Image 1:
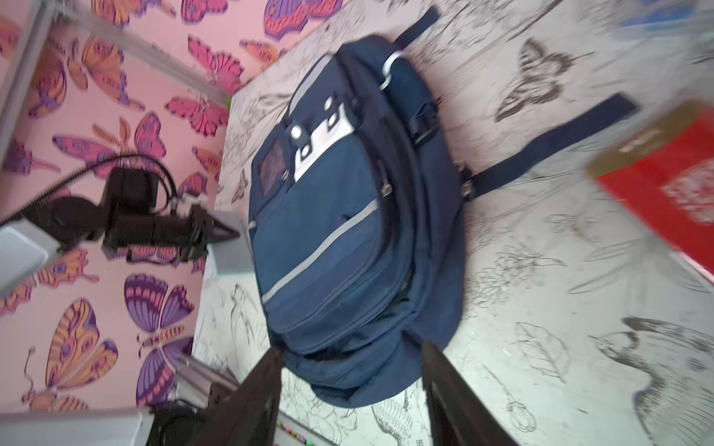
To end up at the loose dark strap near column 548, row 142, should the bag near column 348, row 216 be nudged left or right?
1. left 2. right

2. right

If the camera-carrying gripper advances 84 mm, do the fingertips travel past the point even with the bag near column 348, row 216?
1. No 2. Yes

1. No

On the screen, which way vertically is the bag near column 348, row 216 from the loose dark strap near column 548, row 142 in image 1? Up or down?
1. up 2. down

2. down

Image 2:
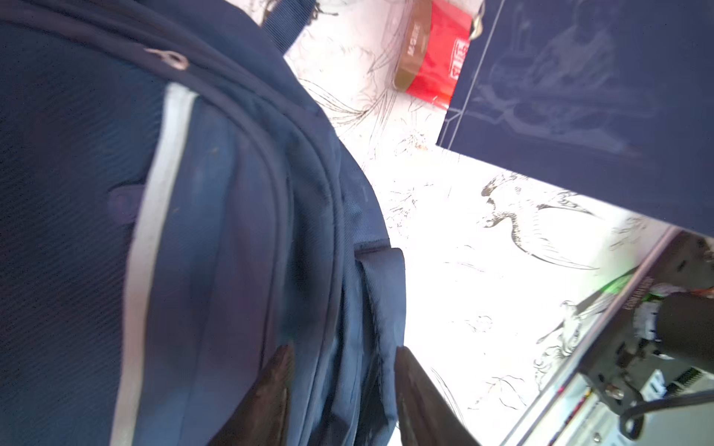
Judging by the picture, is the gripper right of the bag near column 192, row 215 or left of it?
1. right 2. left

1. right

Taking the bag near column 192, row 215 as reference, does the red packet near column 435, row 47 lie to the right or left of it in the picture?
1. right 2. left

1. right

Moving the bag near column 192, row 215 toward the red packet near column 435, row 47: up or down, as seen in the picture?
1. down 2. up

2. up

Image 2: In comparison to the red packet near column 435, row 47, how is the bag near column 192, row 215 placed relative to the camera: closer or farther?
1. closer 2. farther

1. closer

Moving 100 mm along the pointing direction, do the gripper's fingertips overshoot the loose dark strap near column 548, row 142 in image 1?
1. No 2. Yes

1. No

